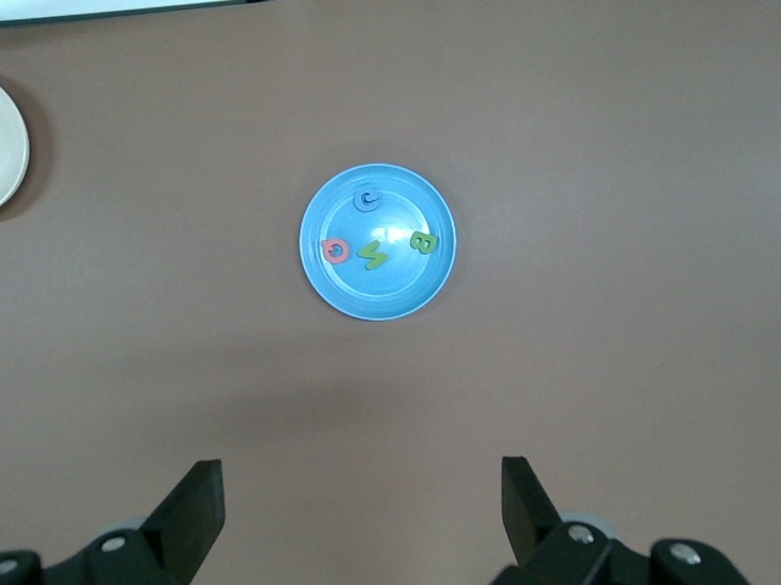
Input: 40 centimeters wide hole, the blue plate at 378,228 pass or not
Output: Yes
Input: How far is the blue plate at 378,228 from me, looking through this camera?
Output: About 61.7 centimeters from the camera.
